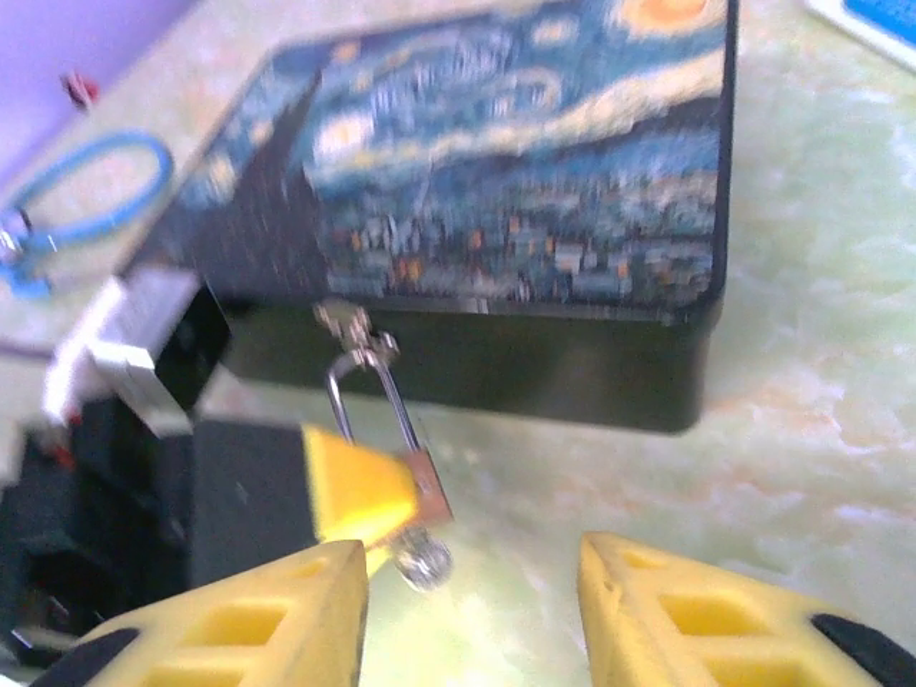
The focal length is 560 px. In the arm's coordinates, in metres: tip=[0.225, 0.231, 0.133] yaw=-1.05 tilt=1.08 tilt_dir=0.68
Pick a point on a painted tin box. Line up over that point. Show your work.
Painted tin box: pixel (501, 178)
Going straight down, the gripper lands at: (577, 652)
Error right in the picture ≈ 0.005 m, ignoring height (the point only appears left of the landing spot because of the viewpoint)
Error up in the picture ≈ 0.141 m
Picture right, in the arm's axes = (cos(yaw), sin(yaw)) = (cos(-1.05), sin(-1.05)) = (0.498, -0.867)
Picture up, in the arm's axes = (-sin(yaw), cos(yaw)) = (0.867, 0.498)
Move = error right × picture right + error up × picture up = 0.005 × (0.498, -0.867) + 0.141 × (0.867, 0.498) = (0.125, 0.066) m
Target = tip + move = (0.225, 0.231) + (0.125, 0.066) = (0.350, 0.297) m
Distance to move = √(0.125² + 0.066²) = 0.141 m
Already lined up (within 0.02 m)? 0.141 ≥ 0.02, so no
